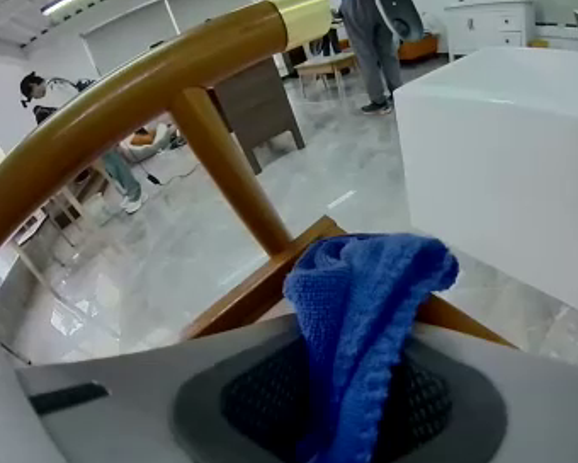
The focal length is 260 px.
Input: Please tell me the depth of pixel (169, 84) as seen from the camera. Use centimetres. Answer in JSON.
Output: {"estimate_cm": 9.7}
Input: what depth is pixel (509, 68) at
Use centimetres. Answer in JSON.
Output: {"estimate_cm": 50.8}
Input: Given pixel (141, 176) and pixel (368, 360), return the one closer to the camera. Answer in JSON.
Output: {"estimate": "pixel (368, 360)"}
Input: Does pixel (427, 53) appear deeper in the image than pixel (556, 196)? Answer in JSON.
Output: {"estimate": true}
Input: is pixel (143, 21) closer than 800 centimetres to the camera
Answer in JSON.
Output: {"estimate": true}
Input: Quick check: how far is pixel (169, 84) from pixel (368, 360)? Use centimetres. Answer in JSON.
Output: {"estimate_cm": 12.6}
